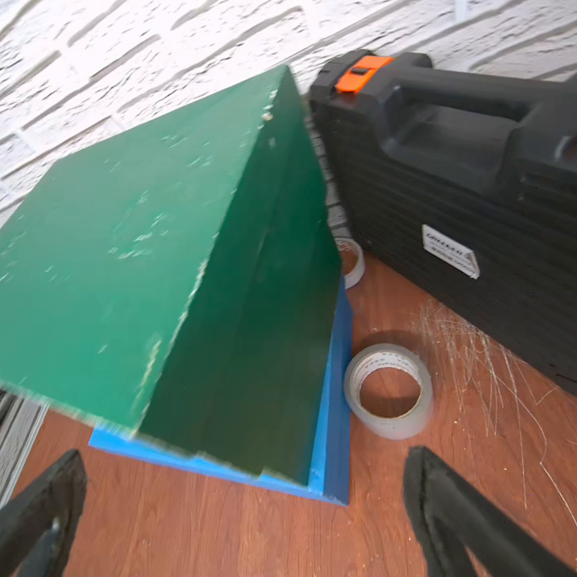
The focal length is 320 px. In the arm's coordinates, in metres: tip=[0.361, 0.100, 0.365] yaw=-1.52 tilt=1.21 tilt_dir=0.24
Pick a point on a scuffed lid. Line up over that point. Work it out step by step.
Scuffed lid: at (102, 264)
Going straight down, the gripper lands at: (398, 548)
Gap right in the picture ≈ -0.106 m
Gap up in the picture ≈ 0.120 m
Picture right, in the arm's axes = (cos(yaw), sin(yaw)) = (cos(-1.52), sin(-1.52)) = (0.051, -0.999)
Picture up, in the arm's axes = (-sin(yaw), cos(yaw)) = (0.999, 0.051)
Move = gap right × picture right + gap up × picture up = -0.106 × (0.051, -0.999) + 0.120 × (0.999, 0.051) = (0.114, 0.112) m
New position = tip + move = (0.361, 0.100) + (0.114, 0.112) = (0.475, 0.212) m
Length of the move = √(0.114² + 0.112²) = 0.160 m
Lined up before moving (within 0.02 m)? 0.160 ≥ 0.02, so no
